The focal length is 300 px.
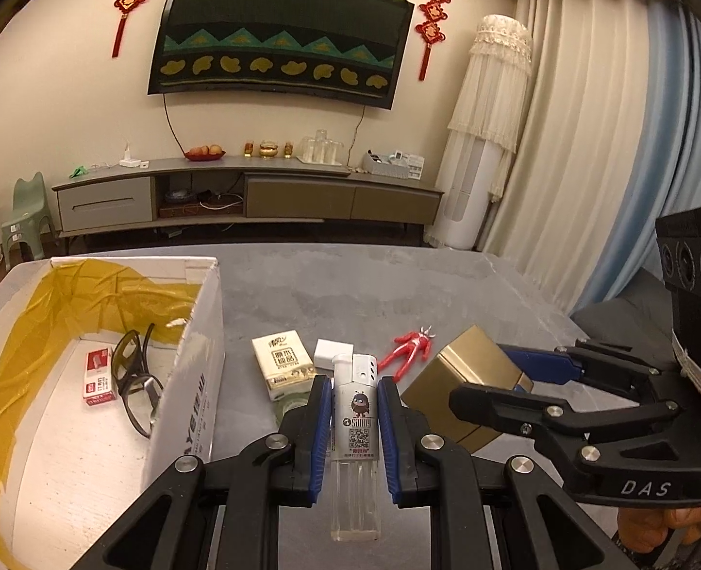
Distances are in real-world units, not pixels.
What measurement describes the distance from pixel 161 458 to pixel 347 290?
0.396 metres

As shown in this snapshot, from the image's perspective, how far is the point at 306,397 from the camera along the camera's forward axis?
28.3cm

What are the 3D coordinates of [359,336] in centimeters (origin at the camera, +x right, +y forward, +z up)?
(1.2, 39.3, -6.8)

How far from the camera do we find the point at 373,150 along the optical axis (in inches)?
73.05

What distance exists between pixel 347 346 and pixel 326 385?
0.229 metres

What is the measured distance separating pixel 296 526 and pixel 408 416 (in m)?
0.178

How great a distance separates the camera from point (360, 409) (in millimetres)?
113

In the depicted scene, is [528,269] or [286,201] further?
[528,269]

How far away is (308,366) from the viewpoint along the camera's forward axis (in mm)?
297

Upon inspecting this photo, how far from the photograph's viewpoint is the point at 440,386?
0.437ft

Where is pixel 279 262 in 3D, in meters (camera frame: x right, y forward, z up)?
(-0.127, 0.528, 0.042)

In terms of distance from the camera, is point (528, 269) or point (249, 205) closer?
point (249, 205)

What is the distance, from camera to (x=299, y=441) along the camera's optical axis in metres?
0.077

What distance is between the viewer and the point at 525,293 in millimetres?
633

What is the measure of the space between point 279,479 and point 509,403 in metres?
0.093

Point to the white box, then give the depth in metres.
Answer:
(198, 367), 0.191 metres

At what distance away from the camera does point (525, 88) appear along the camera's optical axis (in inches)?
53.75

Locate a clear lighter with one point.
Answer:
[356, 429]

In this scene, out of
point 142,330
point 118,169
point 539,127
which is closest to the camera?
point 142,330
